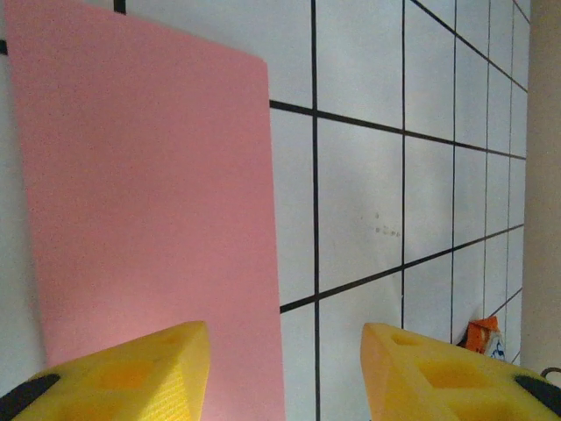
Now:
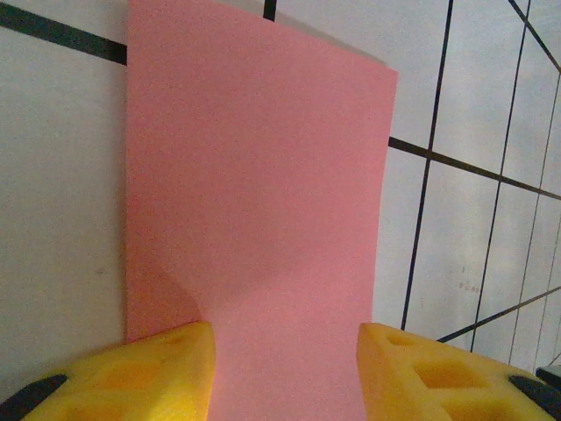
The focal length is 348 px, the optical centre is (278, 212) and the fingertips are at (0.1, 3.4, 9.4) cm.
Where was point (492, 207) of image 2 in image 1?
[399, 156]
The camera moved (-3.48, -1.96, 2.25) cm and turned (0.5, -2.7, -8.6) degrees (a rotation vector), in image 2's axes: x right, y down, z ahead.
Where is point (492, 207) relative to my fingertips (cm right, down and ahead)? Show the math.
Same point in image 1: (399, 156)
Lens distortion: small
Corrected for the turn = (399, 156) rotated by (-0.5, 2.7, 8.6) degrees = (424, 178)
Shift in x = 424 - 492 = -68 px
Pixels from centre = 424 - 278 = 146 px
Depth = (focal length · move right - pixels from centre · move ahead) / shift = (348 · (-3.48) - 146 · 2.25) / (-68) = (-1211.04 - 328.5) / (-68) = -1539.54 / (-68) = 22.6 cm
Right of the camera = (x - centre x) · depth / focal length = (492 - 278) · 22.6 / 348 = 13.9 cm
Down from the camera = (y - centre y) · depth / focal length = (207 - 212) · 22.6 / 348 = -0.3 cm
Offset = (right, down, depth) - fingertips = (13.9, -0.3, 22.6) - (0.1, 3.4, 9.4) = (13.8, -3.7, 13.2) cm
Between the fingers? no
